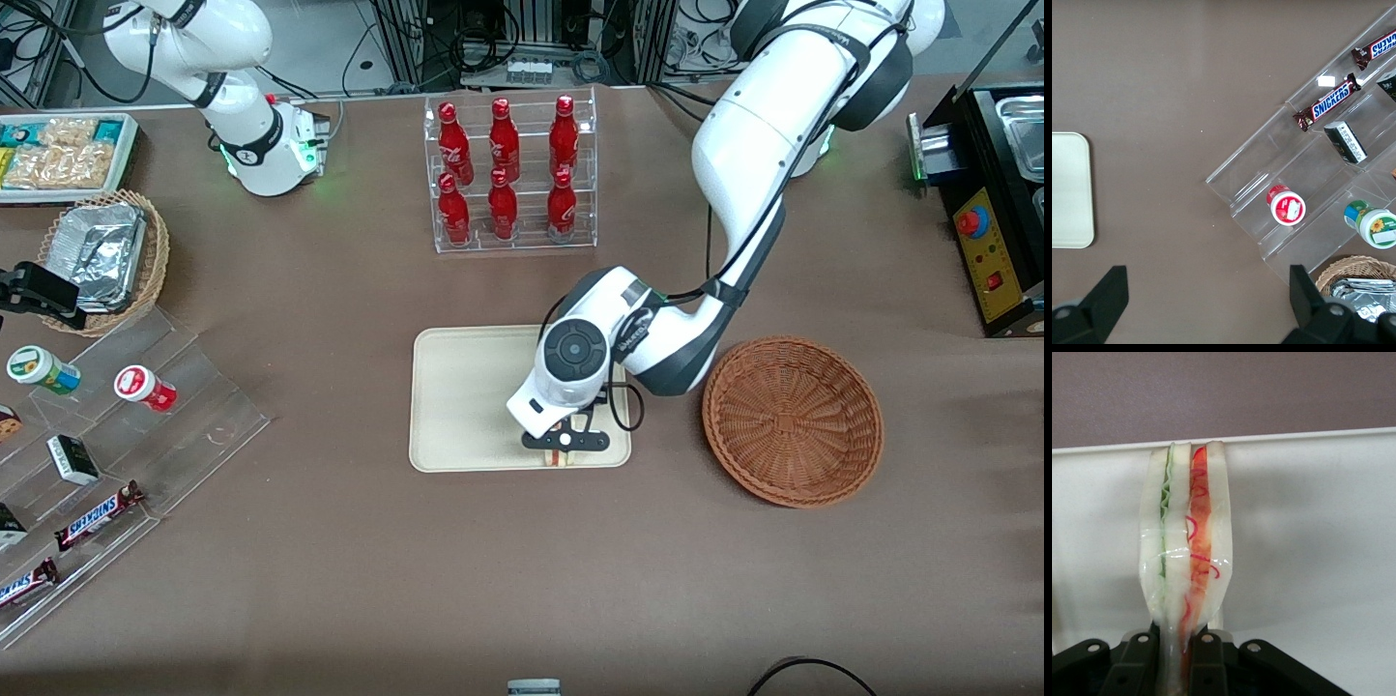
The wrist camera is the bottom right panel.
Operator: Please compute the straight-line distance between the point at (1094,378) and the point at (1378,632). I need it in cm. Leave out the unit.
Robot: 30.4
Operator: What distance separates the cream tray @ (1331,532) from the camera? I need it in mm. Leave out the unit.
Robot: 224
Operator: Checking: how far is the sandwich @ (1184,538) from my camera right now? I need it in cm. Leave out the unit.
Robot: 14.5
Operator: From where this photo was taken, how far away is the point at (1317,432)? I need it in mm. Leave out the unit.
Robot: 197
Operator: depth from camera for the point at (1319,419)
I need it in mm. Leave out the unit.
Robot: 201
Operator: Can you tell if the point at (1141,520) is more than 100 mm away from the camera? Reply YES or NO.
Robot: YES
